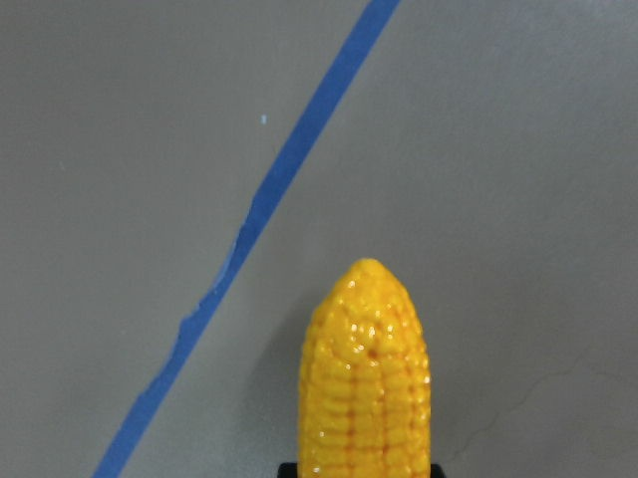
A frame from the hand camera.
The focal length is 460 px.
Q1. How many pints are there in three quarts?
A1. There are six pints in three quarts.

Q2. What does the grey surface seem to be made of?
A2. Concrete or something similar

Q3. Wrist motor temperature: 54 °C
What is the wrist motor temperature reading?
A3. The wrist motor temperature is 54 °C.

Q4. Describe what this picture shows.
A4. A yellow object that looks like an ear of corn is at the bottom of the view, above a grey floor with a blue stripe running diagonally across it.

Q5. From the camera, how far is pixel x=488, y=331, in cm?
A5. Roughly 18.3cm

